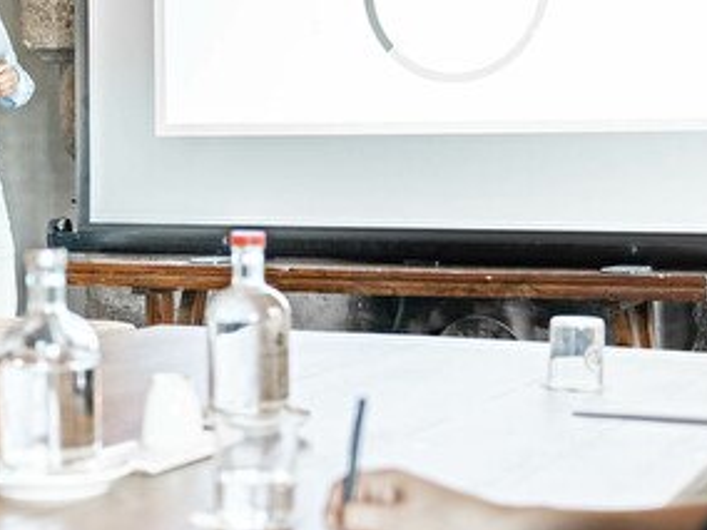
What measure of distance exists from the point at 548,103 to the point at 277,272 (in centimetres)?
75

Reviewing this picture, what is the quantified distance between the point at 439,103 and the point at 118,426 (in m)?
2.36

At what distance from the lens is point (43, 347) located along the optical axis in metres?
1.40

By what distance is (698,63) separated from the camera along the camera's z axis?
374 cm

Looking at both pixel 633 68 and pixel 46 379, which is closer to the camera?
pixel 46 379

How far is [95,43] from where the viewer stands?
4.23m

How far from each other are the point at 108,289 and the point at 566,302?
1.57 meters

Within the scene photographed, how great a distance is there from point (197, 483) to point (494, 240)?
8.15 feet

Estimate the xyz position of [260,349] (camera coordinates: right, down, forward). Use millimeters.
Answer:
(-96, 87, 1709)

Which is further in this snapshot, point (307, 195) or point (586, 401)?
point (307, 195)

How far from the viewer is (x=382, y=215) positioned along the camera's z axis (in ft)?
13.1

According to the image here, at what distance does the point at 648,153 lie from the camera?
381cm

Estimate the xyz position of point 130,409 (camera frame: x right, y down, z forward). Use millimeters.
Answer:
(-243, 157, 1809)

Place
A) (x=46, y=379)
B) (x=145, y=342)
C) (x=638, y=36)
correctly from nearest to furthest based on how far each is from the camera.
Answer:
(x=46, y=379)
(x=145, y=342)
(x=638, y=36)

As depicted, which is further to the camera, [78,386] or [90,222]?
[90,222]

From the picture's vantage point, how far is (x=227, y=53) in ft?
13.5

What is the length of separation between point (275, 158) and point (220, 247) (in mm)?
261

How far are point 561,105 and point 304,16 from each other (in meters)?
0.67

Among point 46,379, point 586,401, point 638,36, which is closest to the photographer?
point 46,379

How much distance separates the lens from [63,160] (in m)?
6.01

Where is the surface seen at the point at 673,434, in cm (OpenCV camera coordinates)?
(32, 17, 168)

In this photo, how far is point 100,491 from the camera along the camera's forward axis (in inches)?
55.6

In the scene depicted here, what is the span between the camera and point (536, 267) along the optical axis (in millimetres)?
3852
